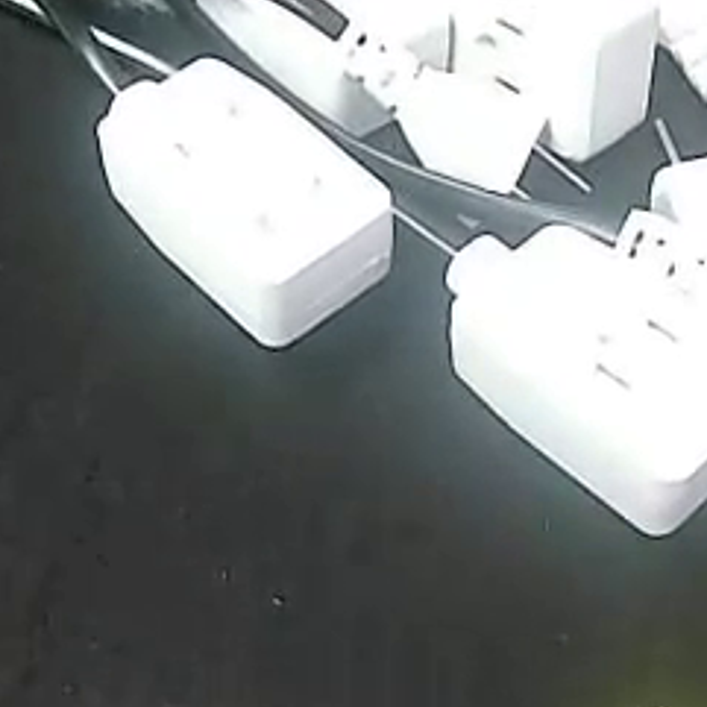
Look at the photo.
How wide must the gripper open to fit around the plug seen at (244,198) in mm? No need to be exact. 33
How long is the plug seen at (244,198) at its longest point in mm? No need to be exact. 55
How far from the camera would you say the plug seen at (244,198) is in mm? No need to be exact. 219
